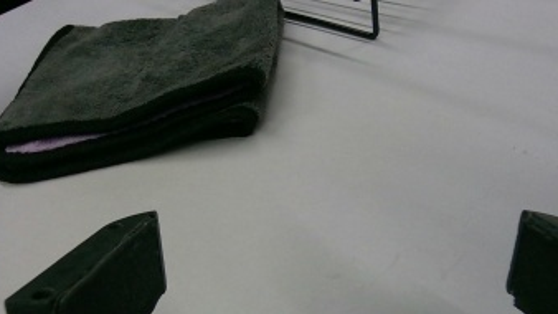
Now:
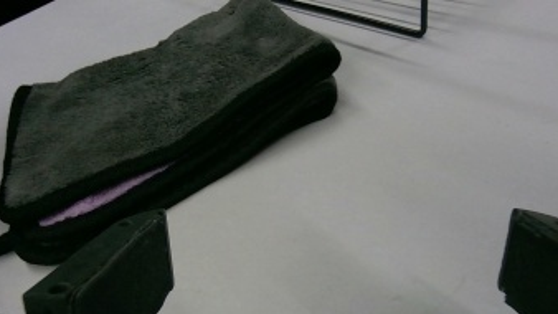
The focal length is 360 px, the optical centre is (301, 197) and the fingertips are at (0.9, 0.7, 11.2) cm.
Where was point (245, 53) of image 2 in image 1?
[217, 51]
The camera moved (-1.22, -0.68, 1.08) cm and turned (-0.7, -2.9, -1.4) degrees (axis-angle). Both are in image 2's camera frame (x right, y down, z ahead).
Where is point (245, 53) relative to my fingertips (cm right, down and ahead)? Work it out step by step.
Match in image 1: (217, 51)
Lens distortion: small
Without the rotation = (217, 51) rotated by (0.7, 2.9, 1.4) degrees = (239, 46)
Shift in y = 46 - 53 = -7 px, too small to triangulate
Depth: about 22.2 cm
Right of the camera = (x - centre x) * depth / focal length = (245 - 301) * 22.2 / 360 = -3.5 cm
Down from the camera = (y - centre y) * depth / focal length = (53 - 197) * 22.2 / 360 = -8.9 cm
From the fingertips = (right, down, depth) - fingertips = (-3.5, -8.9, 22.2) - (0.9, 0.7, 11.2) = (-4.4, -9.6, 11.0) cm
Between the fingers? no
